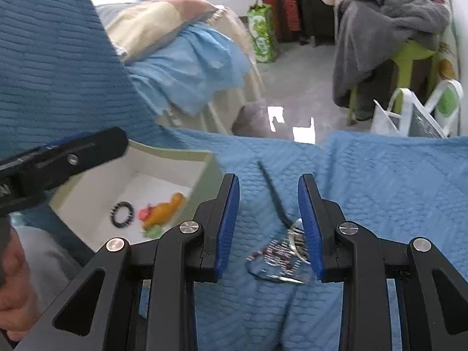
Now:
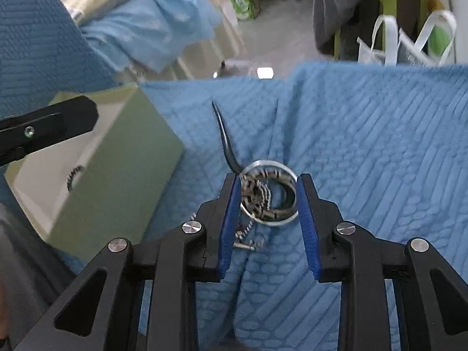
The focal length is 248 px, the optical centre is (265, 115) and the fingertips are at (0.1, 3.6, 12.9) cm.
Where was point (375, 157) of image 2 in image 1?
[390, 216]
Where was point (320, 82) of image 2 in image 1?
[350, 151]
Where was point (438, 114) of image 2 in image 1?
[441, 180]
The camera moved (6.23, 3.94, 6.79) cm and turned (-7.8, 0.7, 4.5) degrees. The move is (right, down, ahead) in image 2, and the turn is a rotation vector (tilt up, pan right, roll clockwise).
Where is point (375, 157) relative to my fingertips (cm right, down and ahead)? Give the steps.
In image 1: (390, 216)
Lens distortion: too large to triangulate
Depth: about 23.4 cm
Right of the camera: about 11.4 cm
Down from the camera: about 4.3 cm
From the fingertips = (right, down, depth) - fingertips = (11.4, 4.3, 23.4) - (0.1, 3.6, 12.9) = (11.3, 0.7, 10.5) cm
Would the fingertips close on that exact spot? no
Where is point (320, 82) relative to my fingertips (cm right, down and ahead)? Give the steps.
In image 1: (350, 151)
Lens distortion: too large to triangulate
Depth: about 32.0 cm
Right of the camera: about 7.3 cm
Down from the camera: about -4.5 cm
From the fingertips = (right, down, depth) - fingertips = (7.3, -4.5, 32.0) - (0.1, 3.6, 12.9) = (7.2, -8.1, 19.1) cm
Would the fingertips close on that exact spot? no
